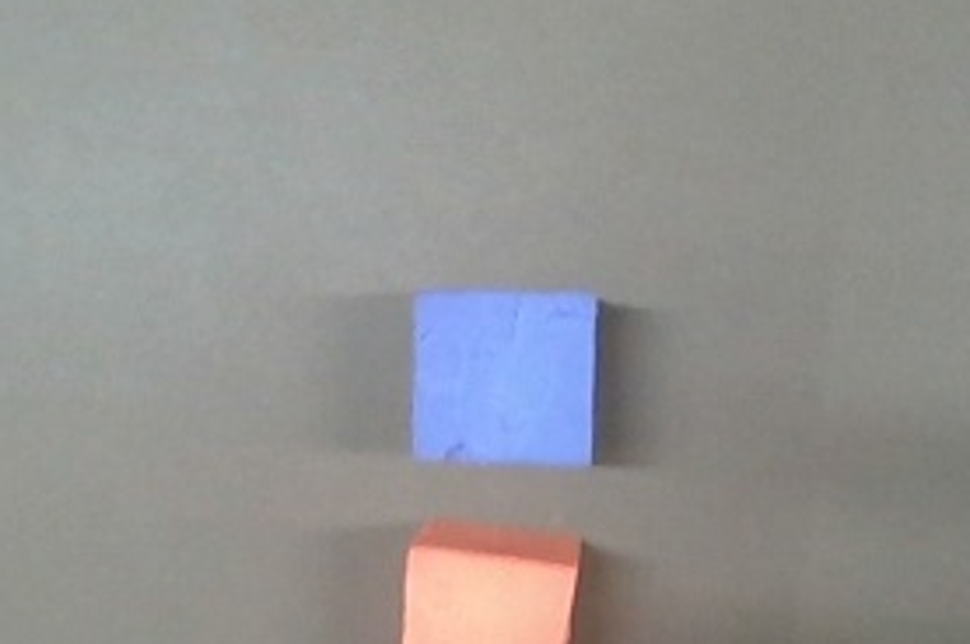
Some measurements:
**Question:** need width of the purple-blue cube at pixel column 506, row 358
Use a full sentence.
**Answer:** The true width of the purple-blue cube at pixel column 506, row 358 is 2.4 inches.

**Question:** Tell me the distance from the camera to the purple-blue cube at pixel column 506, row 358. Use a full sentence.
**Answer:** The camera is separated from the purple-blue cube at pixel column 506, row 358 by 18.2 inches.

